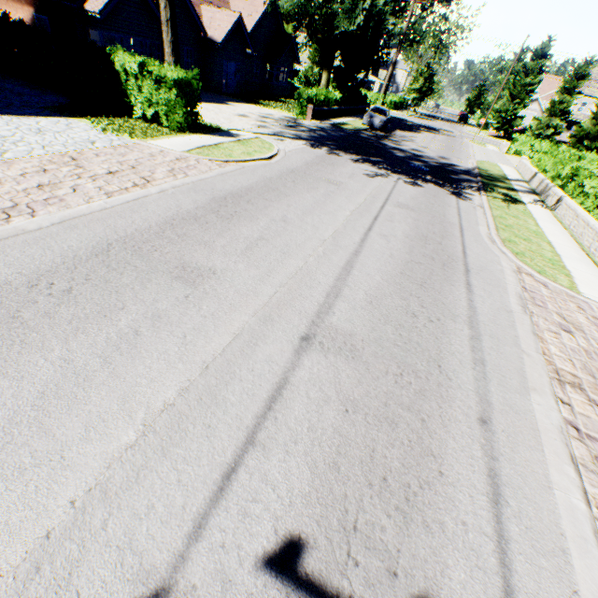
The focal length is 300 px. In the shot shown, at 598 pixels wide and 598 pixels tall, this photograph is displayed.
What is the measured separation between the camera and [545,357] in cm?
543

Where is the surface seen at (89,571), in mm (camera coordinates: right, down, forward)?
(-1592, 2067, 2270)

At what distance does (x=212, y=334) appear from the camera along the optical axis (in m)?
4.35

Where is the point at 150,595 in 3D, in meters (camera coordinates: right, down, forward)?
(-1.11, 2.21, 2.23)

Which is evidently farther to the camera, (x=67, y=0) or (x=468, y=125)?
(x=468, y=125)

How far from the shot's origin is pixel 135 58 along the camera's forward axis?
11.4 m

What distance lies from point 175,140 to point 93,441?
37.9 ft

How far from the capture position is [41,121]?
10.4m

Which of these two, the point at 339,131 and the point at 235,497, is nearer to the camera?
the point at 235,497

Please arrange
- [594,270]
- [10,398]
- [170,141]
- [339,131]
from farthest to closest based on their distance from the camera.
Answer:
[339,131] → [170,141] → [594,270] → [10,398]

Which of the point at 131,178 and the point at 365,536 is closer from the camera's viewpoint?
the point at 365,536

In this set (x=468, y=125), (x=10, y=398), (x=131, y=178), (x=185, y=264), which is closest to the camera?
(x=10, y=398)

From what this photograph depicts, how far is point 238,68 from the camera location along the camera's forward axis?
2630cm

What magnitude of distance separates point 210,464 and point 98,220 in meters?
5.51

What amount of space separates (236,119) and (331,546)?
2019 centimetres

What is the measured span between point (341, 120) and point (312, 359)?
91.7ft

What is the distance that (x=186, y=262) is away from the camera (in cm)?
560

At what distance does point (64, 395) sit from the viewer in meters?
3.25

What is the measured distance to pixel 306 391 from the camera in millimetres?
3889

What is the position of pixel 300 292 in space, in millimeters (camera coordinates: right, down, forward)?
(26, -113, 5547)

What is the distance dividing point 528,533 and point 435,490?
0.95m

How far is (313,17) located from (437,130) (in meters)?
21.5

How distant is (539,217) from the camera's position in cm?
1315
